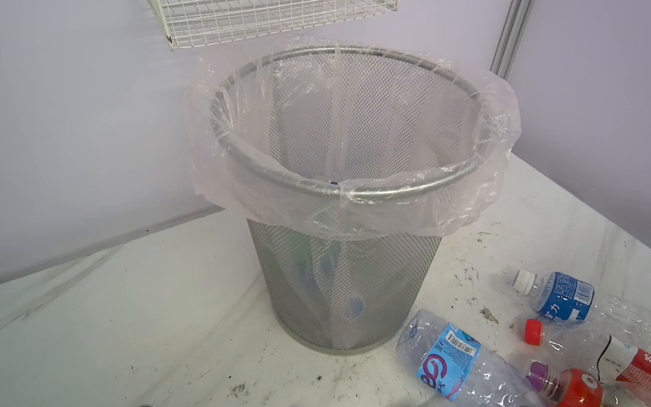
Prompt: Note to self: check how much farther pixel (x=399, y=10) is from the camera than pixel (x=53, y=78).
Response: Approx. 17.5 centimetres

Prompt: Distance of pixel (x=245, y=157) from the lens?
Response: Approx. 26.9 centimetres

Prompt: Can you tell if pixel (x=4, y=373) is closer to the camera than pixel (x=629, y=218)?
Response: Yes

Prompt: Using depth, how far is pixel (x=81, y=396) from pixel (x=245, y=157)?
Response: Approx. 36.8 centimetres

